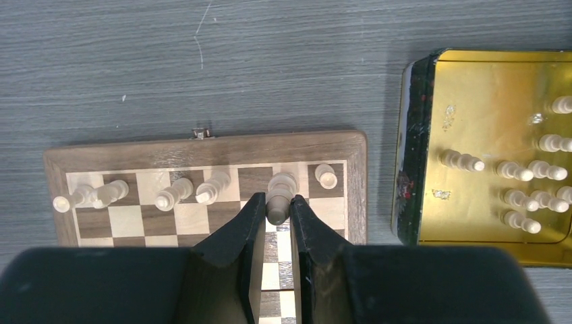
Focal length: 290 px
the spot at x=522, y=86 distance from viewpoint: 25.9 cm
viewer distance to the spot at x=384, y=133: 27.2 cm
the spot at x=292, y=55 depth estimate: 26.2 cm
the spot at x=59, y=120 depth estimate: 27.8 cm
